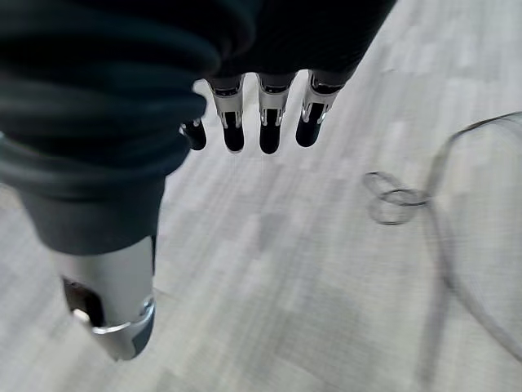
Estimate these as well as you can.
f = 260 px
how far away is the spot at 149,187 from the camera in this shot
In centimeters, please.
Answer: Close to 6.1 centimeters.
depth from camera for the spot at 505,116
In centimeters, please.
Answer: Looks like 73.0 centimeters.
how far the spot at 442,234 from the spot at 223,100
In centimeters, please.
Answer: Estimated: 69.1 centimeters.
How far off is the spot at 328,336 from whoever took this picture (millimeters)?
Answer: Roughly 555 millimeters.
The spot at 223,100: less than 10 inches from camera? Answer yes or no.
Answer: Yes
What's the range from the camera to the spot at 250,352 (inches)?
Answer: The depth is 22.6 inches.
